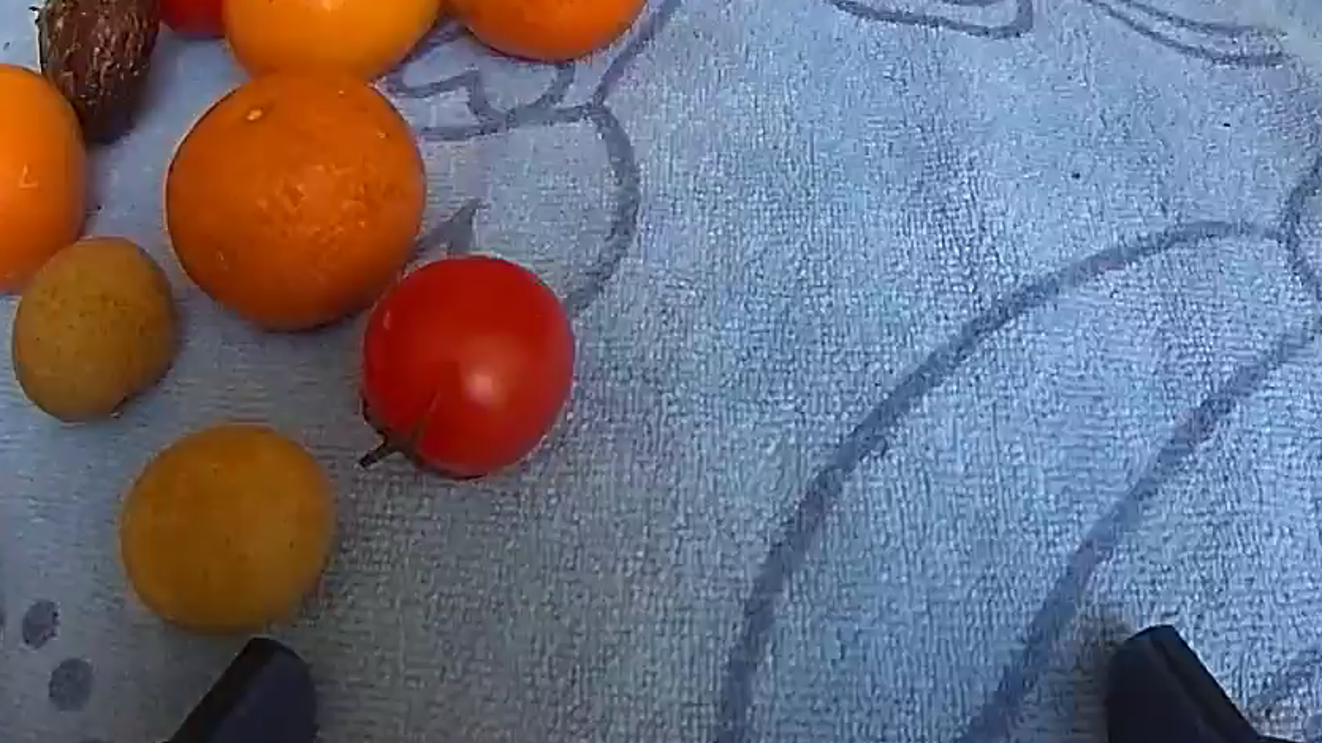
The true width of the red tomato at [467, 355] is 2.7 cm.
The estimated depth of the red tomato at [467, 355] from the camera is 11.3 cm.
